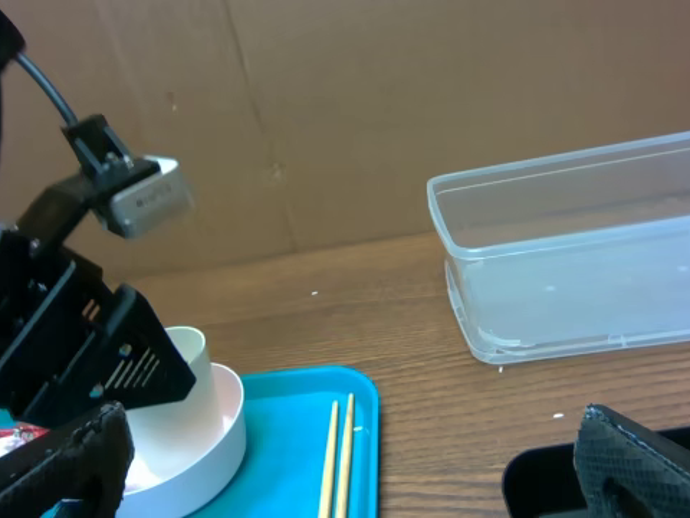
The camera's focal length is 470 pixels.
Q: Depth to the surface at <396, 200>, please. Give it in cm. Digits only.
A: 61.5
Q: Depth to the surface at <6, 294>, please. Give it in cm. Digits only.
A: 19.5
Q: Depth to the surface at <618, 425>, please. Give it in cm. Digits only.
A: 8.1
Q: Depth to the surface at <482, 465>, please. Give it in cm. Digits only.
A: 29.3
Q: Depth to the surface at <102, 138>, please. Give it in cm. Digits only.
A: 24.0
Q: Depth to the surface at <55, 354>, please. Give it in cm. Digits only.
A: 19.8
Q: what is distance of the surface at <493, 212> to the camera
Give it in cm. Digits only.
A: 48.9
